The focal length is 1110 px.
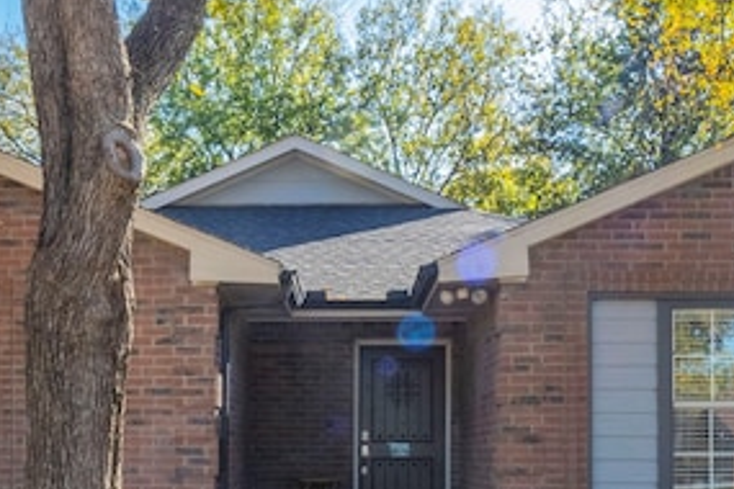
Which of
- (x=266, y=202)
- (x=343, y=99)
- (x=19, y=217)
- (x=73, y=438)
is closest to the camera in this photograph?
(x=73, y=438)

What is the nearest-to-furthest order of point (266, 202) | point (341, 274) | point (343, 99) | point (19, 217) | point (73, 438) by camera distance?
1. point (73, 438)
2. point (19, 217)
3. point (341, 274)
4. point (266, 202)
5. point (343, 99)

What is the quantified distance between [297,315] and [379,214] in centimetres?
362

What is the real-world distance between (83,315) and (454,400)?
25.0 feet

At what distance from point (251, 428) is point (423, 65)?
1716 cm

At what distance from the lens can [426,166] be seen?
27972mm

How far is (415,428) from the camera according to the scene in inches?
484

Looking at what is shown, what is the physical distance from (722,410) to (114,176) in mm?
5845

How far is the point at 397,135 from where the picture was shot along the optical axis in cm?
2815

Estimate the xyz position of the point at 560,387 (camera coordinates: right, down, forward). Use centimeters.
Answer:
(153, 114, 891)

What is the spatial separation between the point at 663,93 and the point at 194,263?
4738 millimetres

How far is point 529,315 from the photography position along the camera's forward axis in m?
8.96

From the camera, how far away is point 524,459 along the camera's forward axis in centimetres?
882

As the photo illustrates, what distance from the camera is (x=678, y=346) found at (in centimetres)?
905

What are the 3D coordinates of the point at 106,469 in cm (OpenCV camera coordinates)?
(-119, 103, 495)

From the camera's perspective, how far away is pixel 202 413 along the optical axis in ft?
28.2

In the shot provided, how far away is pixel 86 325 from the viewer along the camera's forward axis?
4.92 m

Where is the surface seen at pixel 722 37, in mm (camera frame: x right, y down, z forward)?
(2455, -1420, 8136)

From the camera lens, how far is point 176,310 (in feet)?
28.5

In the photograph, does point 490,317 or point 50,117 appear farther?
point 490,317

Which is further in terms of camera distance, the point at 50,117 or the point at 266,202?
the point at 266,202

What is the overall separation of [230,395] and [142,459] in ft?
6.45

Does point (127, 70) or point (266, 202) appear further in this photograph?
point (266, 202)
